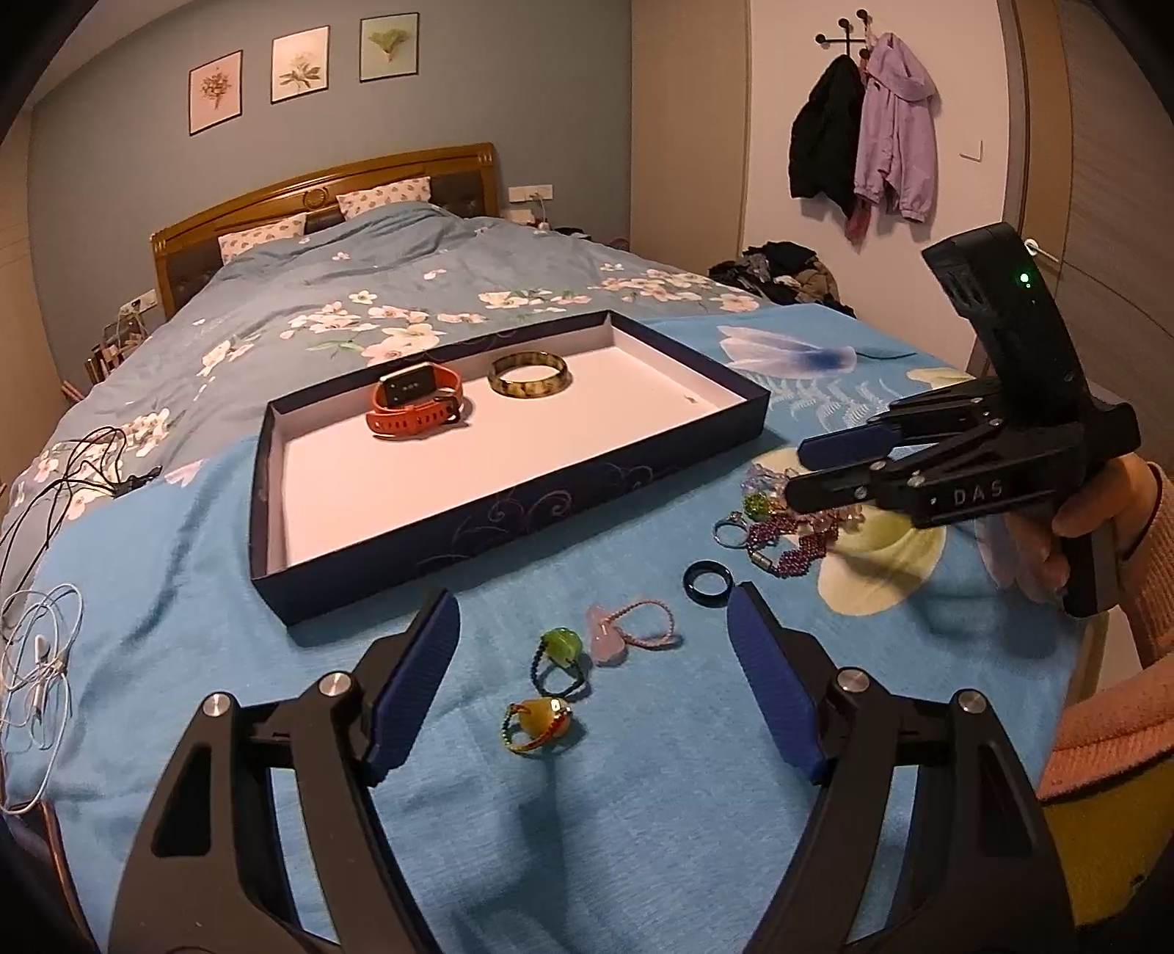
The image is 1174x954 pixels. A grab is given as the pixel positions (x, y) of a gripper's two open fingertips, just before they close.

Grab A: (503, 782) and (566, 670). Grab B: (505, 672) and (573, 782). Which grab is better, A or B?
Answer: B

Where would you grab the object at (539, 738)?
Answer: [[520, 680], [565, 771]]

